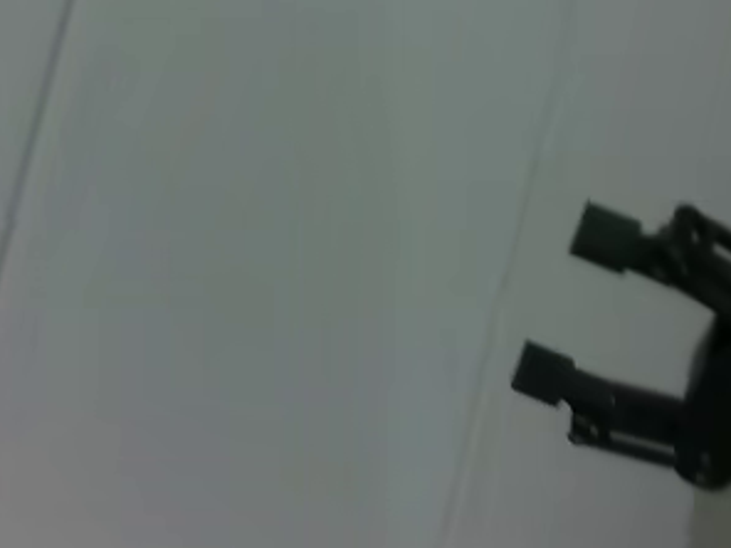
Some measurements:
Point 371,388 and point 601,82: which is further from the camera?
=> Point 601,82
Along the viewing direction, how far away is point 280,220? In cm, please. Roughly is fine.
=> 67 cm
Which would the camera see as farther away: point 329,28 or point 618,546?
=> Point 618,546
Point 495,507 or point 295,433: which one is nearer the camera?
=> Point 295,433
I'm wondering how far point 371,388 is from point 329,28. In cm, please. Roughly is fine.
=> 18 cm
